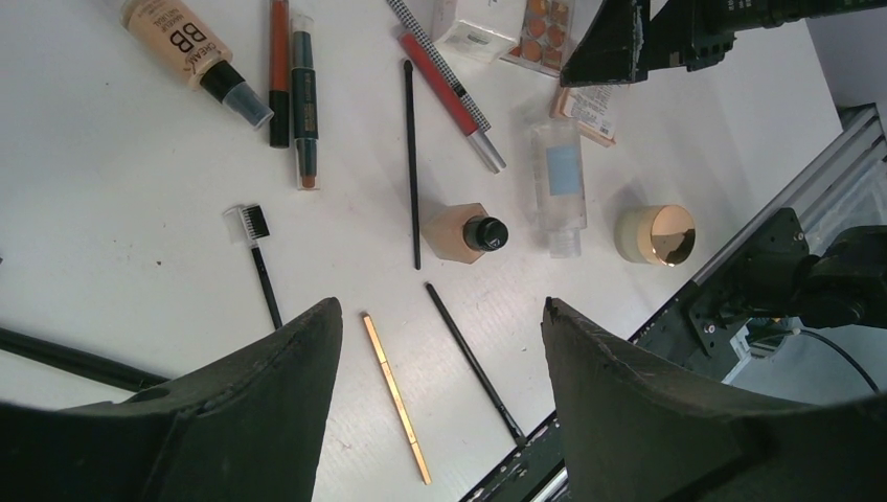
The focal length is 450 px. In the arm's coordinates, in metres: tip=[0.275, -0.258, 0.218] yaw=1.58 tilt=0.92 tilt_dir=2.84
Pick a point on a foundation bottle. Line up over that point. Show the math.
Foundation bottle: at (161, 21)
Going straight down, the gripper lands at: (342, 271)
Offset right in the image ≈ -0.112 m
Offset up in the image ≈ 0.155 m
Image right, in the arm's axes = (cos(yaw), sin(yaw)) = (cos(1.58), sin(1.58)) = (-0.009, 1.000)
Image up, in the arm's axes = (-sin(yaw), cos(yaw)) = (-1.000, -0.009)
Move = offset right · image right + offset up · image up = -0.112 · (-0.009, 1.000) + 0.155 · (-1.000, -0.009) = (-0.154, -0.113) m
New position = tip + move = (0.275, -0.258) + (-0.154, -0.113) = (0.121, -0.371) m
Length of the move = √((-0.154)² + (-0.113)²) = 0.191 m
Lined up before the move (within 0.02 m)? 0.191 ≥ 0.02, so no
